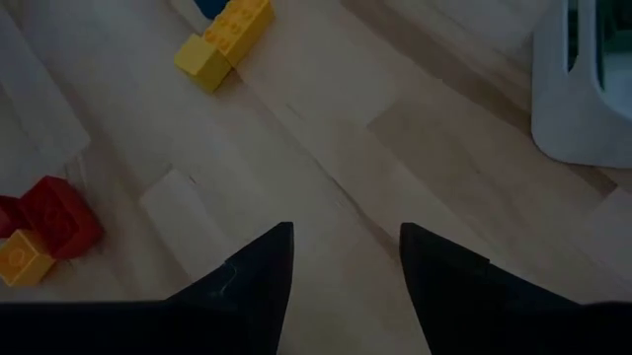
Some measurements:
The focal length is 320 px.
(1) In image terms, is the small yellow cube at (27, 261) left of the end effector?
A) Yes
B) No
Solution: A
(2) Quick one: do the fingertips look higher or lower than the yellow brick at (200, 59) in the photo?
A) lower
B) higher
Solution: A
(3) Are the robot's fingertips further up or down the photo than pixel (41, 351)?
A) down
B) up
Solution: B
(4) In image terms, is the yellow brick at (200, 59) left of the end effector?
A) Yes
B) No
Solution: A
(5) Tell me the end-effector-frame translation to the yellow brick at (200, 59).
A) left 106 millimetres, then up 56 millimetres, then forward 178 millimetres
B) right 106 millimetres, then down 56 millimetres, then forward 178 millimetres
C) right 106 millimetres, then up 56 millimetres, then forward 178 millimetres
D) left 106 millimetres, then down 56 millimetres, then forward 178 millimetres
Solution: A
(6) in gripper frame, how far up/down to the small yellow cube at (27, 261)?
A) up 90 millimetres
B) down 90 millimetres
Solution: B
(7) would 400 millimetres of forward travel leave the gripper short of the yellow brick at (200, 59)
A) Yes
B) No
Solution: B
